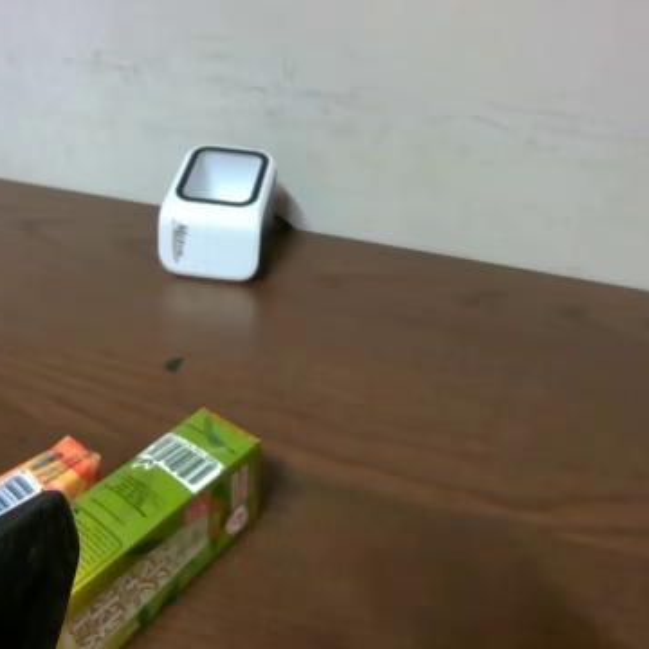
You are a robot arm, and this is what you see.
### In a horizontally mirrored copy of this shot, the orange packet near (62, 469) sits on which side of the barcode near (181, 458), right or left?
Right.

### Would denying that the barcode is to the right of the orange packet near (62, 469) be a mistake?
Yes.

